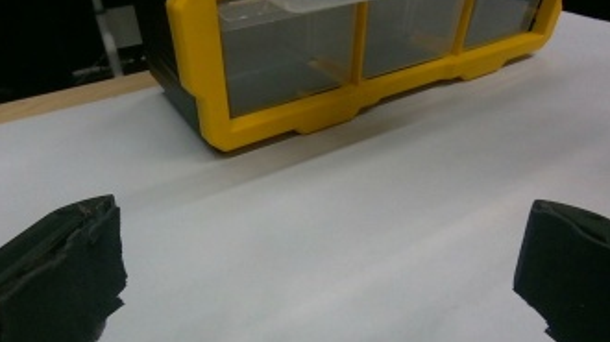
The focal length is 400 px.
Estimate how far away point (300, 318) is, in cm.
19.4
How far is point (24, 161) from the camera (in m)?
0.302
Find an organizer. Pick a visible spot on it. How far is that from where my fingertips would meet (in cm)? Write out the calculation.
Where the fingertips would meet: pixel (315, 224), depth ≈ 11.4 cm
Organizer: pixel (305, 115), depth ≈ 31.0 cm
Ahead = object depth − fingertip depth = 31.0 − 11.4 = 19.6 cm
Right of the fingertips ≈ 0.9 cm
Down from the fingertips ≈ -7.1 cm
Distance = √(ahead² + right² + down²) = √(19.6² + 0.9² + (-7.1)²) = 20.9 cm
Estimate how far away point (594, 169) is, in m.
0.281
